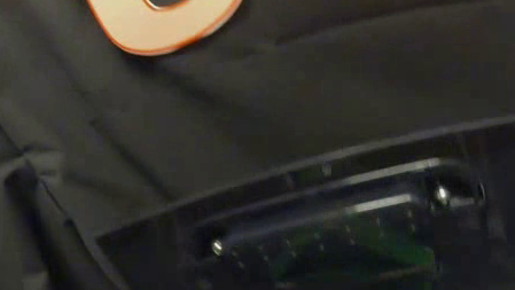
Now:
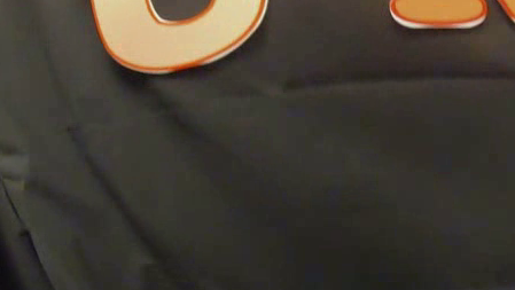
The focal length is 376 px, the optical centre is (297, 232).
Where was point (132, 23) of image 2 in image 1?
[131, 16]
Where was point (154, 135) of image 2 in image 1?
[173, 109]
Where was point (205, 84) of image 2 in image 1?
[209, 53]
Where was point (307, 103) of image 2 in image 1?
[302, 53]
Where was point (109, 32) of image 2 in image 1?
[112, 28]
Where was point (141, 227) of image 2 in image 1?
[178, 197]
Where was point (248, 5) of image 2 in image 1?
out of view
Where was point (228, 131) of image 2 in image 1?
[239, 91]
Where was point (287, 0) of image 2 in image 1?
out of view
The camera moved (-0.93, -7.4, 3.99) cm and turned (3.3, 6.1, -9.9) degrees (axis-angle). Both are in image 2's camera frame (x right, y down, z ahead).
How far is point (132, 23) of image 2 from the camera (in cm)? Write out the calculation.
Same point in image 1: (131, 16)
Lens distortion: too large to triangulate
Depth by eye ~ 42.5 cm
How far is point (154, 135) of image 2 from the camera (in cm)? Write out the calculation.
Same point in image 1: (173, 109)
Lens distortion: too large to triangulate
Depth by eye ~ 53.0 cm
